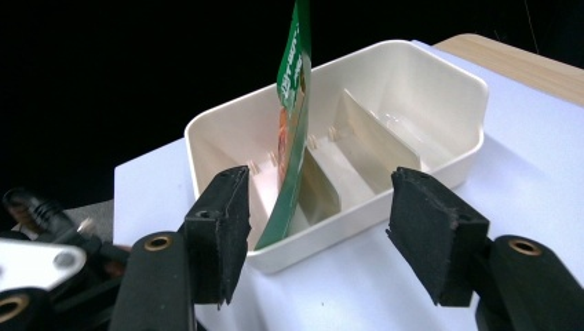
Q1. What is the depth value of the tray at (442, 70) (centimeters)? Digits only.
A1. 26.2

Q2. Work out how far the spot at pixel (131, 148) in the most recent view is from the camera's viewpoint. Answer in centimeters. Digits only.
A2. 101.6

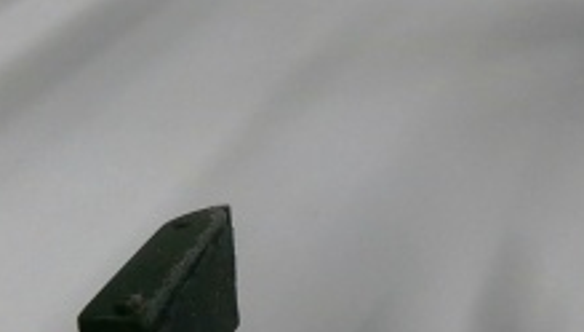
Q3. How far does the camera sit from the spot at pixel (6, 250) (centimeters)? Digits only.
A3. 16.1

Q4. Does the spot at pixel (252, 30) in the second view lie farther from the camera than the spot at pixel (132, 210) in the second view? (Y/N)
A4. Y.

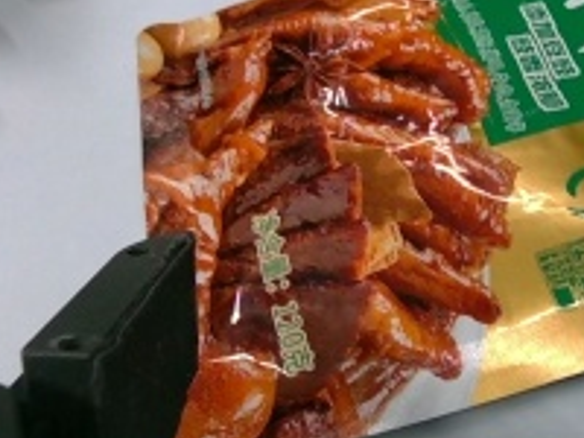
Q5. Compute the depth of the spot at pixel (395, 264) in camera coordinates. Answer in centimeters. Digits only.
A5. 14.1

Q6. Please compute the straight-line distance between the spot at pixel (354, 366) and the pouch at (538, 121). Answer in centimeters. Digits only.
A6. 7.4

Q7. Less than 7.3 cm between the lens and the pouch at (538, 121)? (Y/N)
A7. N.

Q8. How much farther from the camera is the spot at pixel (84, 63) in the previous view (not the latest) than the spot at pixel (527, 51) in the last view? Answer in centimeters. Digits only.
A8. 5.1

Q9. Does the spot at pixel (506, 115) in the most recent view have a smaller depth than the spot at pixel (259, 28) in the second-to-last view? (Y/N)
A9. Y.

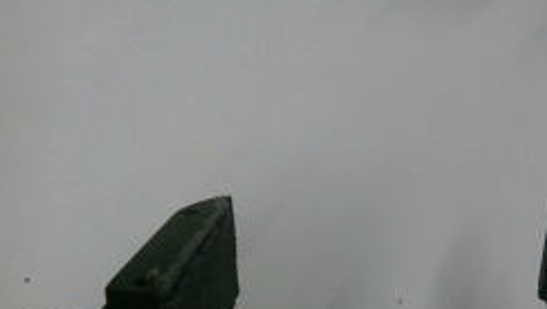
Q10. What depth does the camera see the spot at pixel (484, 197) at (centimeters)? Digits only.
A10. 15.2

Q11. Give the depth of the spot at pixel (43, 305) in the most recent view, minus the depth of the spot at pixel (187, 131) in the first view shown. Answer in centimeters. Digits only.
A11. -13.3

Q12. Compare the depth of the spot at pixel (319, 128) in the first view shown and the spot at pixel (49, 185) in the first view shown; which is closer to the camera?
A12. spot at pixel (319, 128) in the first view shown

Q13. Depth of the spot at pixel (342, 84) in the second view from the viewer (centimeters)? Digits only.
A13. 19.9

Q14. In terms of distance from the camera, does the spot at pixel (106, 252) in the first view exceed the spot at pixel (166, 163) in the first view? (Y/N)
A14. N.

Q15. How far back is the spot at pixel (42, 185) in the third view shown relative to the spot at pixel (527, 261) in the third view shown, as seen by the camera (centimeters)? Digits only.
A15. 8.5

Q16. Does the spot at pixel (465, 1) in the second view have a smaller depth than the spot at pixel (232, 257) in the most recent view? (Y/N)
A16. N.

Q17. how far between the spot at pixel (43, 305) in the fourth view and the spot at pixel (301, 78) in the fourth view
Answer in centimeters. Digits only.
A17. 12.1

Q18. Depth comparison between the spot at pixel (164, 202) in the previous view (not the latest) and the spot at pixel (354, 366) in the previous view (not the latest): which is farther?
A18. spot at pixel (164, 202) in the previous view (not the latest)

